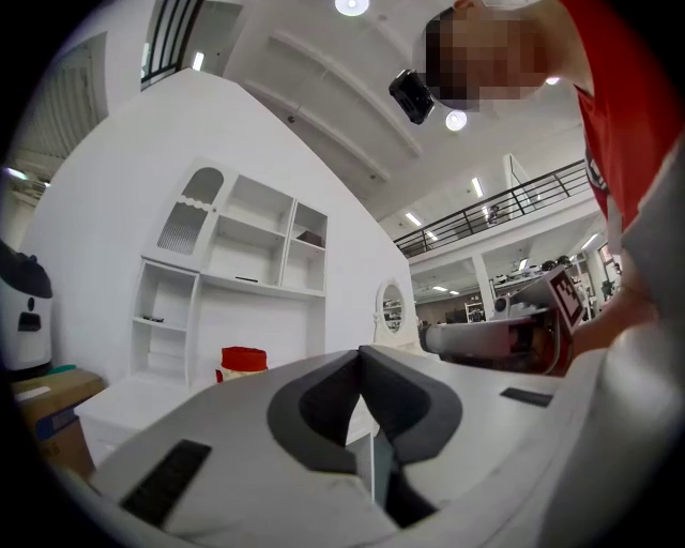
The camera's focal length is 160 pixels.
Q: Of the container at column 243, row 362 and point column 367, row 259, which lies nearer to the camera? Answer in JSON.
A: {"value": "container at column 243, row 362"}
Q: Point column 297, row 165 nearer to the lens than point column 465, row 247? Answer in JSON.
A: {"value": true}
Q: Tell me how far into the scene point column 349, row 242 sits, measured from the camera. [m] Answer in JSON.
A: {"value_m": 1.62}
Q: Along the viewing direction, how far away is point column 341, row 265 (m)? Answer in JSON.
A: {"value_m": 1.44}
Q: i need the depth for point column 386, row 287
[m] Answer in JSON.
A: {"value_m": 1.76}
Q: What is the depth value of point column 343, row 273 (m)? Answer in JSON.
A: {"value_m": 1.43}
